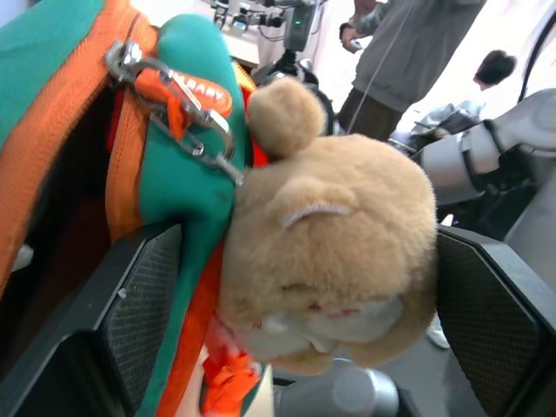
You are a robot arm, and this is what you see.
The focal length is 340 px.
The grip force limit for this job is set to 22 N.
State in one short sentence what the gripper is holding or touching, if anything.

The gripper has a tan plush toy between its jaws, next to a teal and orange bag.

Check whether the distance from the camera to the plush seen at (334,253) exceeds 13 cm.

No

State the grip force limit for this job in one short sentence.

The grip force limit is 22 N.

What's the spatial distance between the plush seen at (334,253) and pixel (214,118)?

Approx. 4.7 cm

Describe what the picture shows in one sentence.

A gripper with dark jaws is at a fluffy tan plush toy beside an open teal and orange bag, with robot arms and people in the background.

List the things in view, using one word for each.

plush, bag, zipper, clip, gripper, robot, people

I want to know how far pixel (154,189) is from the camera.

Approx. 9.0 cm

